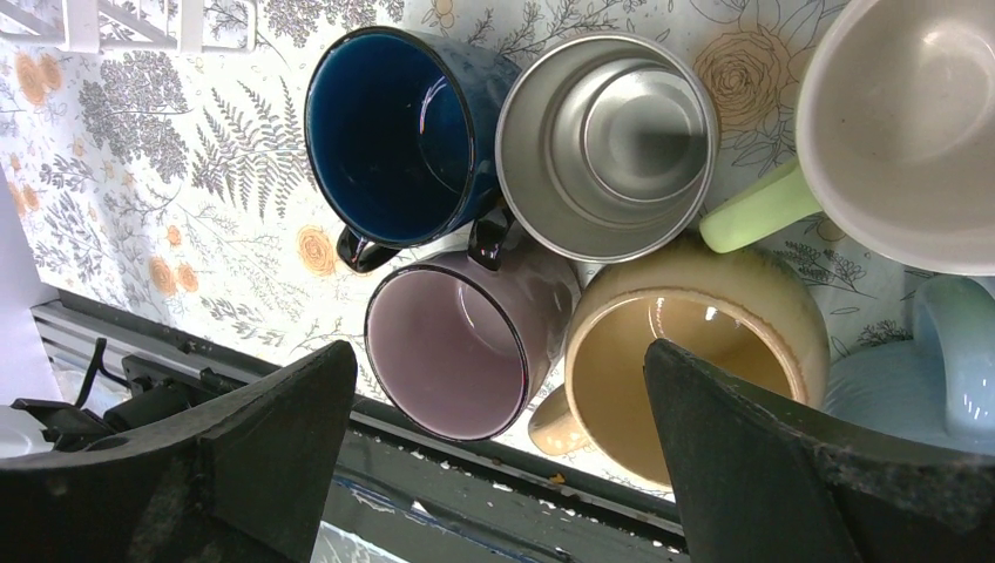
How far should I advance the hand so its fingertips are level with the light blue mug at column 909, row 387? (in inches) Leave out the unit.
0.4
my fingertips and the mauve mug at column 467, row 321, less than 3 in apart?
nope
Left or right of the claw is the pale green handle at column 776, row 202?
right
